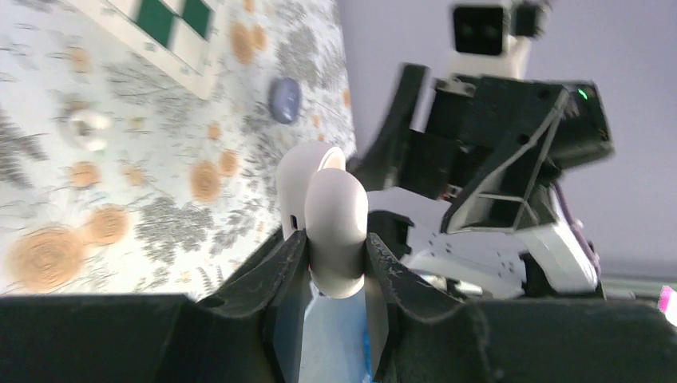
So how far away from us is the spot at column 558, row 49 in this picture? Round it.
63 centimeters
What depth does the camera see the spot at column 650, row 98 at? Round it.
61 centimeters
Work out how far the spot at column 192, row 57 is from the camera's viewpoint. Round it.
32 centimeters
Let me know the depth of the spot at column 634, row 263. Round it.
75 centimeters
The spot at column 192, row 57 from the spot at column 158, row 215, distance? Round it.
15 centimeters
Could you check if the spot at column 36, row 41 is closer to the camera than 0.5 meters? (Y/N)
Y
